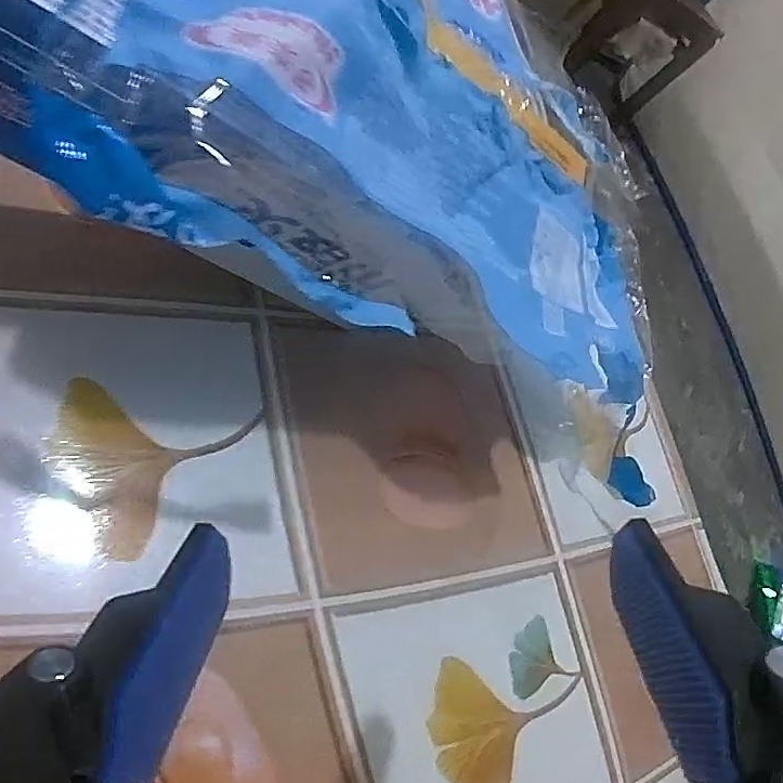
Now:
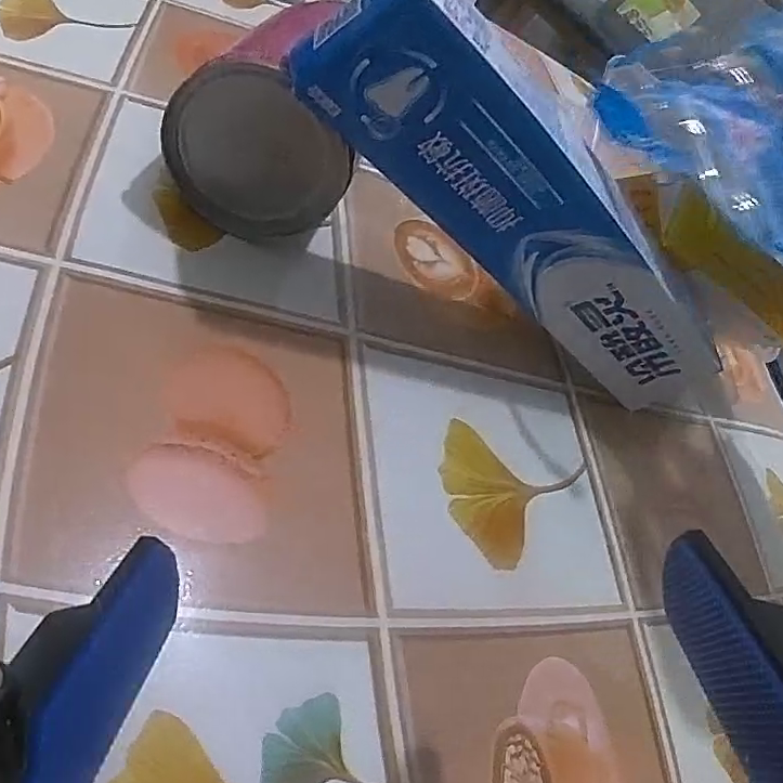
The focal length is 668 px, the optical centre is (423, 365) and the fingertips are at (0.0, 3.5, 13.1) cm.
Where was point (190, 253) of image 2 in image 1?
out of view
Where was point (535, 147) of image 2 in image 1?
[56, 44]
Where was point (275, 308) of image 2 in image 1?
out of view
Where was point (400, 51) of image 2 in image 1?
out of view
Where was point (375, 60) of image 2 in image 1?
out of view
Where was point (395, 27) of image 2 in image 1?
out of view
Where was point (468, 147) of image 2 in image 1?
out of view
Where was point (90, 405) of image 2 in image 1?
out of view
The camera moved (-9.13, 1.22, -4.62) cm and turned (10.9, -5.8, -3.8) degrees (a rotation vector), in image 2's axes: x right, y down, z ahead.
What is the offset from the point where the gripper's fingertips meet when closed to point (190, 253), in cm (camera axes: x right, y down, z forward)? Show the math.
In image 1: out of view, so can't triangulate
Depth by eye ~ 20.3 cm
Right of the camera ~ -7.5 cm
Down from the camera ~ -3.6 cm
From the fingertips = (right, down, depth) - fingertips = (-7.5, -3.6, 20.3) - (0.0, 3.5, 13.1) = (-7.5, -7.1, 7.2) cm
Between the fingers? no
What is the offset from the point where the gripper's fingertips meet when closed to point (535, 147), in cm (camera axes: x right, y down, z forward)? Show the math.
In image 1: (56, 44)
Lens distortion: too large to triangulate
Depth by eye ~ 18.0 cm
Right of the camera ~ 3.2 cm
Down from the camera ~ -6.2 cm
From the fingertips = (right, down, depth) - fingertips = (3.2, -6.2, 18.0) - (0.0, 3.5, 13.1) = (3.2, -9.7, 4.9) cm
Between the fingers? no
